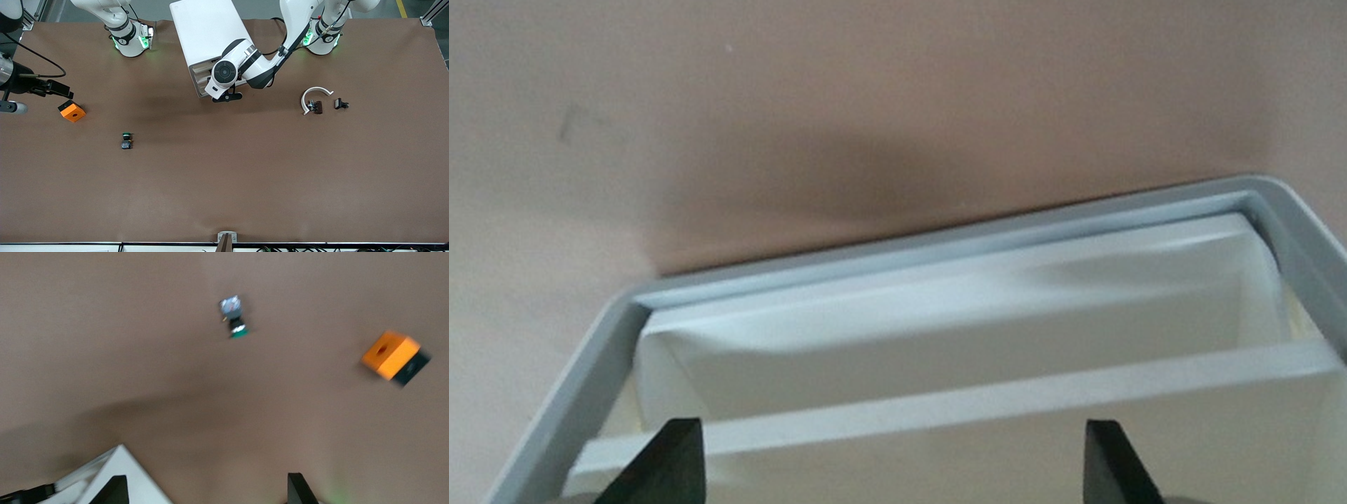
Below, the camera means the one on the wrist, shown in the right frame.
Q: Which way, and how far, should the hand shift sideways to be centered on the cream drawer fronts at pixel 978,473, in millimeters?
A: My estimate is 26 mm right.
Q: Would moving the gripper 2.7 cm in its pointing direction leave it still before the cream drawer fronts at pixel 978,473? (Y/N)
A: Y.
